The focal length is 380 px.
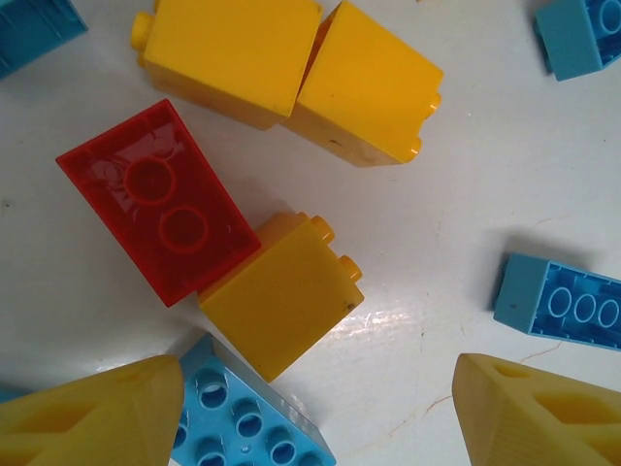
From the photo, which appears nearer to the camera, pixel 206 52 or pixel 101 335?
pixel 206 52

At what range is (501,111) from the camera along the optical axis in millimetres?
164

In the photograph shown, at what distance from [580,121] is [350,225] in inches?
5.04

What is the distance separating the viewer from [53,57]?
0.359ft

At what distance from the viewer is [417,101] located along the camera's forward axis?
11.5 cm

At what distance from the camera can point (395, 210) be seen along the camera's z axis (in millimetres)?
153

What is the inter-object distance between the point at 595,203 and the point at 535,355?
0.082 meters

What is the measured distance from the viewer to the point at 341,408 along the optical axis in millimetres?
155

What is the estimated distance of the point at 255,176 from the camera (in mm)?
133

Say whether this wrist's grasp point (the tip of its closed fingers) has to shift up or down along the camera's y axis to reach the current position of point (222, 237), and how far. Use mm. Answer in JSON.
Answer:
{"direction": "up", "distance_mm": 33}

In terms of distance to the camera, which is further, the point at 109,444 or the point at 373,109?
the point at 373,109

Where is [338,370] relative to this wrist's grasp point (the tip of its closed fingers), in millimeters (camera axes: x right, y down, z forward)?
(9, 20, 59)

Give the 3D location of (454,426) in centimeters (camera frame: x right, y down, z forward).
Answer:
(6.7, 9.1, 17.7)

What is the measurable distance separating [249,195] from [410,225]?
0.219 ft

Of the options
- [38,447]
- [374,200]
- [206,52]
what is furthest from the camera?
[374,200]

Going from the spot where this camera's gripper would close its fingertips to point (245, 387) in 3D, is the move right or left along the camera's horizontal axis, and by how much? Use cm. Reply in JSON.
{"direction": "left", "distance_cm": 2.2}

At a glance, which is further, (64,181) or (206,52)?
(64,181)

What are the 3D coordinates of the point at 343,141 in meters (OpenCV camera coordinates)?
(0.010, -0.029, 0.120)

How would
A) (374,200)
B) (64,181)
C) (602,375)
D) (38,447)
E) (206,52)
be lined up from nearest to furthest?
(38,447), (206,52), (64,181), (374,200), (602,375)

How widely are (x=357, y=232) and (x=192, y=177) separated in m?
0.068

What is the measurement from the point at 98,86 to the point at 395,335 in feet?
0.459

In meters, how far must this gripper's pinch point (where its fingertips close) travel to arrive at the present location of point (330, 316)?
0.023

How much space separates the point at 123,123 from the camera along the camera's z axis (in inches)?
3.83

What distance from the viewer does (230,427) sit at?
12.0 centimetres

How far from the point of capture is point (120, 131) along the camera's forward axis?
97 millimetres

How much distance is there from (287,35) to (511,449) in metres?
0.105

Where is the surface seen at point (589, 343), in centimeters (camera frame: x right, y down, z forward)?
(12.1, 4.8, 16.4)
